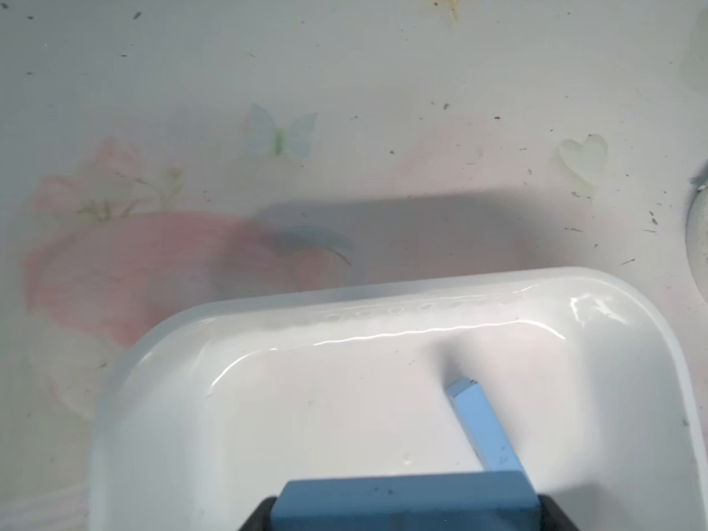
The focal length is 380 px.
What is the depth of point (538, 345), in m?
0.22
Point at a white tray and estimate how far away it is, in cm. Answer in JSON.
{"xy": [263, 392], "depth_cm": 20.8}
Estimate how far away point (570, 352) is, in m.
0.23
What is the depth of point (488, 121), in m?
0.25
